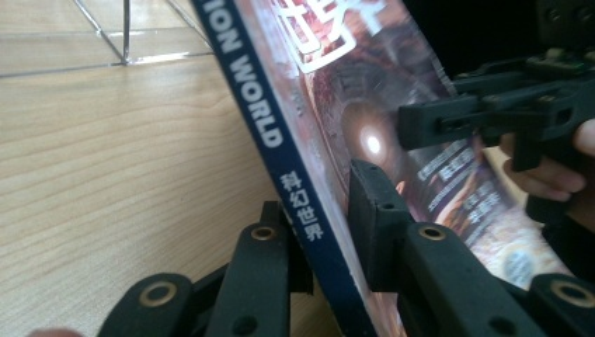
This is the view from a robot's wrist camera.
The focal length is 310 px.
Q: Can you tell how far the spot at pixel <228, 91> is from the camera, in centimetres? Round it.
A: Maybe 25 centimetres.
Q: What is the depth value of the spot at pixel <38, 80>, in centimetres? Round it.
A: Maybe 19 centimetres.
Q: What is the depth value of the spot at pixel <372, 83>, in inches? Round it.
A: 7 inches.
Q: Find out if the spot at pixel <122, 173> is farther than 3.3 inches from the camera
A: Yes
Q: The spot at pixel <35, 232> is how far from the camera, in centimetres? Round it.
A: Roughly 14 centimetres from the viewpoint.
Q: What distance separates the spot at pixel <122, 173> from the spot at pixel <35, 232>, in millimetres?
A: roughly 47 millimetres
